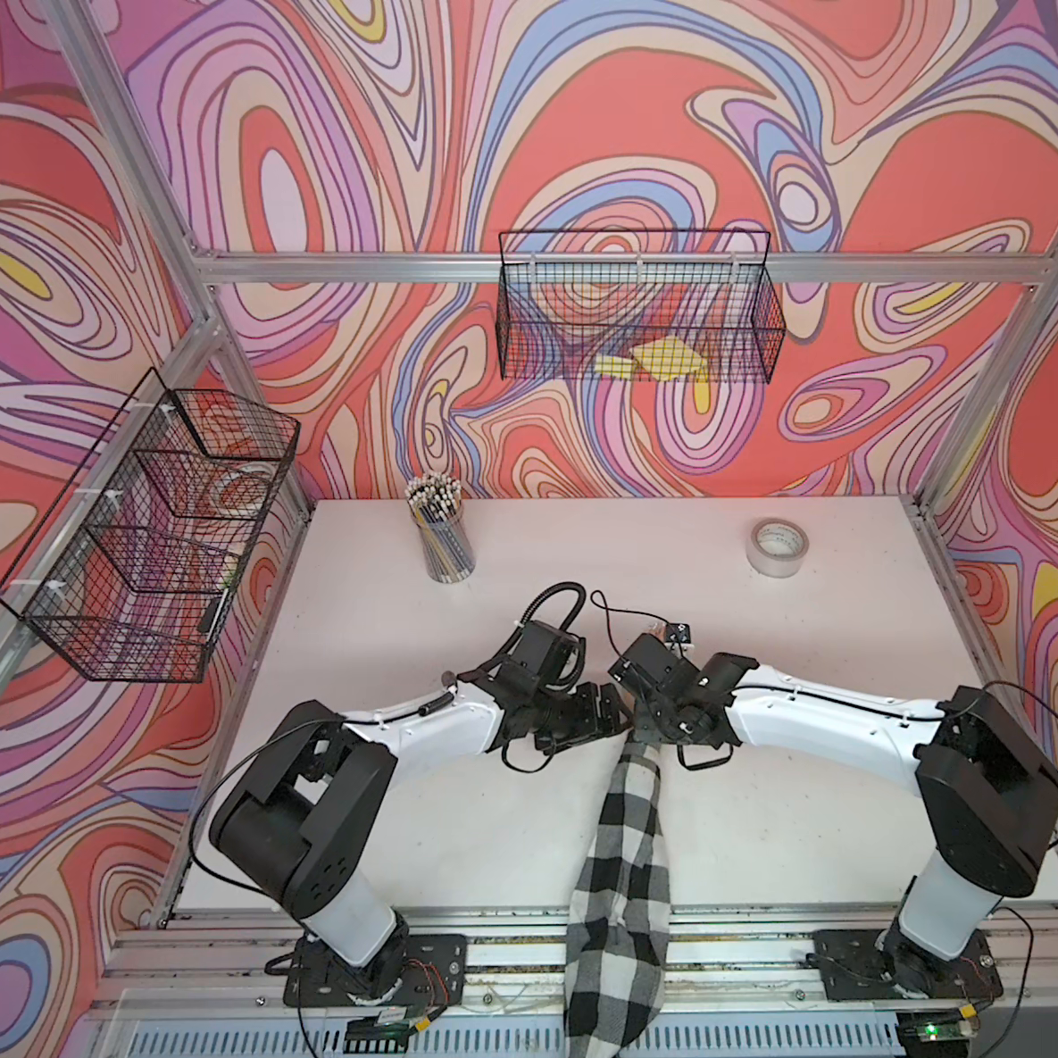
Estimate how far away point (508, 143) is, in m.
0.822
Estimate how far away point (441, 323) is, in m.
0.998
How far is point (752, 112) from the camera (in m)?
0.800
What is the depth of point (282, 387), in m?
1.070
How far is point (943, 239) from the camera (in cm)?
91.5
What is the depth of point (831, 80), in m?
0.780
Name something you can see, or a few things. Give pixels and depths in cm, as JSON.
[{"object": "yellow sticky notes", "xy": [667, 357], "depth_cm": 92.6}, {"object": "black white checkered sleeve", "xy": [617, 935], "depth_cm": 72.9}]
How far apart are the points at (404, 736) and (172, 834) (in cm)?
58.5
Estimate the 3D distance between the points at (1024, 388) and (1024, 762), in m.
0.754
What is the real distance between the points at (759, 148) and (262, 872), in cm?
94.3
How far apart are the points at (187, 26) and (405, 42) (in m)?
0.234
